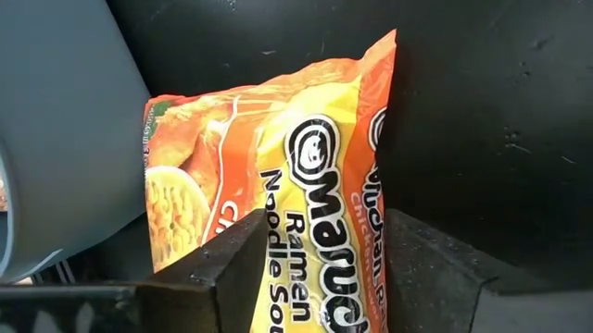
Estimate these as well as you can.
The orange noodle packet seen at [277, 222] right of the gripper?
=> no
